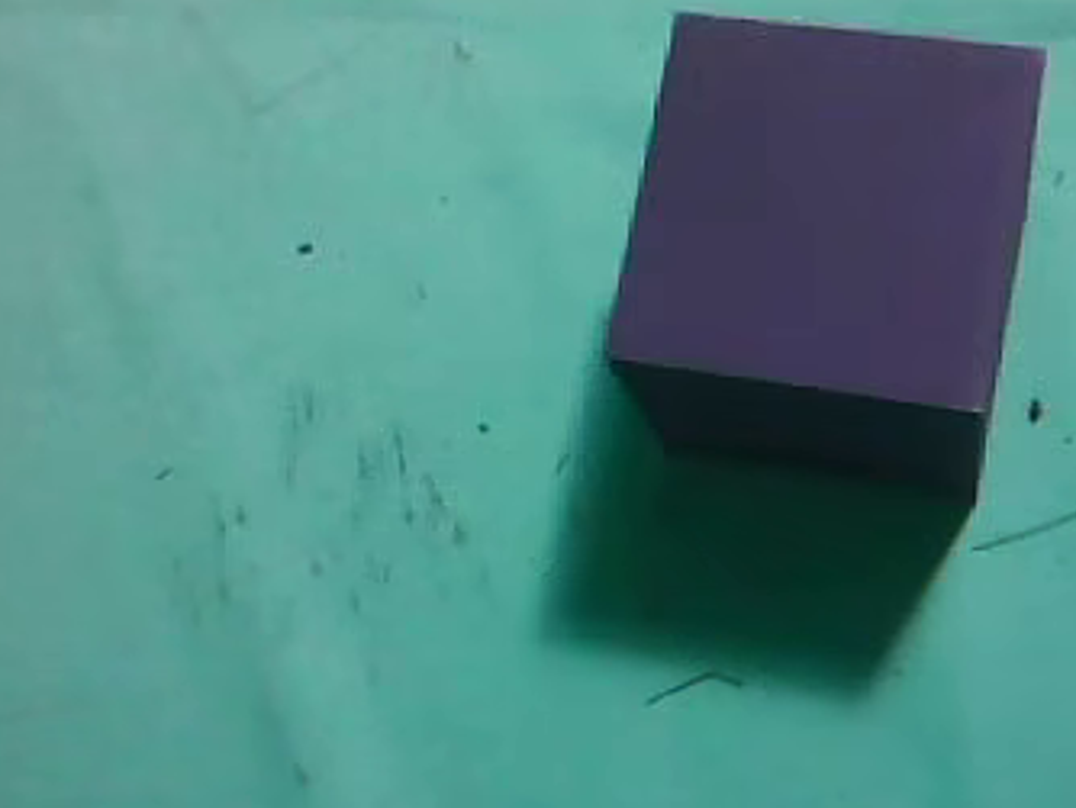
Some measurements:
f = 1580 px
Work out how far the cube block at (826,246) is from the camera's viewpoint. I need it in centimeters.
Roughly 23.3 cm from the viewpoint.
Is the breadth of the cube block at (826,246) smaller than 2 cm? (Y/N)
N
